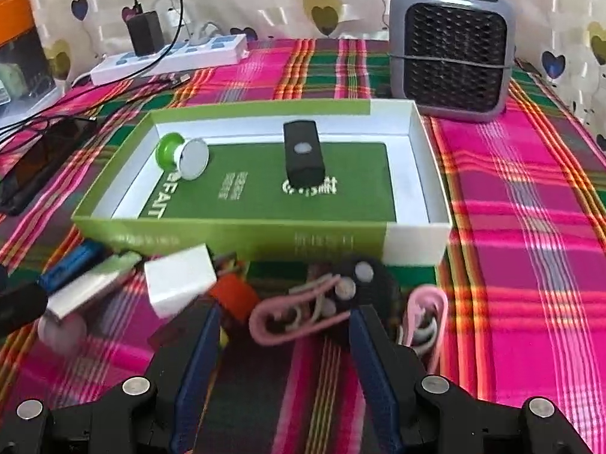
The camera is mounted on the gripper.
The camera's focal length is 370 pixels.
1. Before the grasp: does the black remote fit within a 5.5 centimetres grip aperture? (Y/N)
Y.
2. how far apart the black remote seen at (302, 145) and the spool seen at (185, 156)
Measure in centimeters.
9.0
